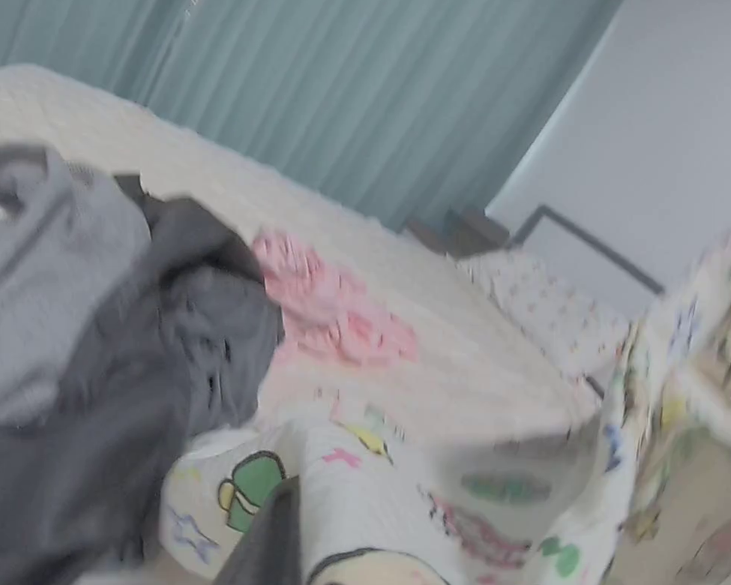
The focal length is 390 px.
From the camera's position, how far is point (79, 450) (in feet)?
0.426

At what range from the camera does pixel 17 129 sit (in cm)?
42.3

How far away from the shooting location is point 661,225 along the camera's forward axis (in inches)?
52.32

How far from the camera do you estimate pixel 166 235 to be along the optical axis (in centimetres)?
22.3

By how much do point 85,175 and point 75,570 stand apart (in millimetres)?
262

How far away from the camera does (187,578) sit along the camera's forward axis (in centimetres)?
17.9

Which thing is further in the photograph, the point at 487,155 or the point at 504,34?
the point at 487,155

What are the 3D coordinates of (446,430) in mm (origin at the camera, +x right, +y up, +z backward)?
(109, -180, -497)

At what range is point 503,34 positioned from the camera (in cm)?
148.3

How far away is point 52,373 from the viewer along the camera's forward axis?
151 mm

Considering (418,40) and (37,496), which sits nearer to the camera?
(37,496)

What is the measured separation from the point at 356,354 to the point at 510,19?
1715 millimetres

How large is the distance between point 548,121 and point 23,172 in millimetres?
2182

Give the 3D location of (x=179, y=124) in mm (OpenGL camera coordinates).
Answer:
(-647, 599, -1205)

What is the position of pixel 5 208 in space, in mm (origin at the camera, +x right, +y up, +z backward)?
(-285, 67, -226)

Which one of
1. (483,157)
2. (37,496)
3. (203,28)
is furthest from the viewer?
(483,157)

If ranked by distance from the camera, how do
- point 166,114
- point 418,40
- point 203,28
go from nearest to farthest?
point 203,28, point 166,114, point 418,40

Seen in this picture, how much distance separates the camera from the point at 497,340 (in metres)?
1.035

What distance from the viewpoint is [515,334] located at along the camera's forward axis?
1232 mm

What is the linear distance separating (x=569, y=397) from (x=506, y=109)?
1.355 meters

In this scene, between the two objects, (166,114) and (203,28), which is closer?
(203,28)

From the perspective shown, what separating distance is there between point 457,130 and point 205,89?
3.610 ft

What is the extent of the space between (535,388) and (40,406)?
957 mm
